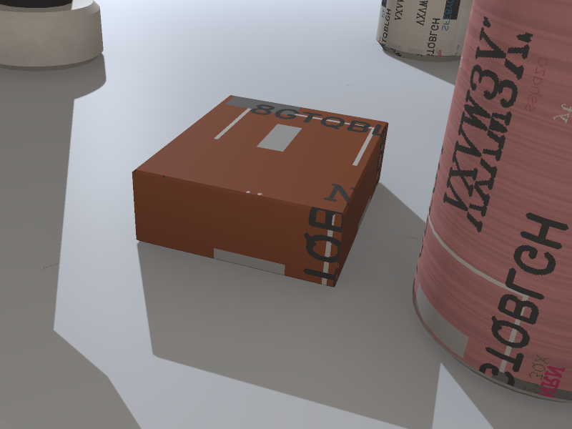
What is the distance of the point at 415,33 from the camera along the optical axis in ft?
1.46

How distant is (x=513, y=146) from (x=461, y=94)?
2.3 centimetres

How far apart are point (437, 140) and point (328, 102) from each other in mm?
73

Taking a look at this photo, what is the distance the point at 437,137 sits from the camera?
0.33 meters

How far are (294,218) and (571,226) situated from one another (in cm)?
8.4

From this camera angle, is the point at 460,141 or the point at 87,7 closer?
the point at 460,141

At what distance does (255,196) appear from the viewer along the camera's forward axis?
0.20 meters

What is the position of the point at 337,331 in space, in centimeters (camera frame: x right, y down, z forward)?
(1.6, 3.5, 18.4)

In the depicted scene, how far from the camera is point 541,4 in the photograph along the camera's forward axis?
125 mm

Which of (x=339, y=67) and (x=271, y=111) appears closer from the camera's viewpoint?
(x=271, y=111)

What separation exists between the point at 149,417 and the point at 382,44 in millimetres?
380

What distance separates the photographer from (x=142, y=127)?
0.31 metres

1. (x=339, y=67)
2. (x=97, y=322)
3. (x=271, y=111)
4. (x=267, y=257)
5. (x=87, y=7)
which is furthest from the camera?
(x=339, y=67)

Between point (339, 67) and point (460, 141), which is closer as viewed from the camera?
point (460, 141)

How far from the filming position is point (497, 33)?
13.7cm

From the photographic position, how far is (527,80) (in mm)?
132

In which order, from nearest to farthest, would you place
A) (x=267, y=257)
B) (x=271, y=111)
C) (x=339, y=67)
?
(x=267, y=257) → (x=271, y=111) → (x=339, y=67)

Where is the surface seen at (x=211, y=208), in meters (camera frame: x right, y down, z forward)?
(-0.025, -0.002, 0.202)

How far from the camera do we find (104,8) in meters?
0.54

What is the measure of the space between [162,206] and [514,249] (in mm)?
115

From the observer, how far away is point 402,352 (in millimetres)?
178

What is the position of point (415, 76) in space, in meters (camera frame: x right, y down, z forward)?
(0.089, -0.095, 0.421)

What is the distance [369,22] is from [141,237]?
41.1 cm
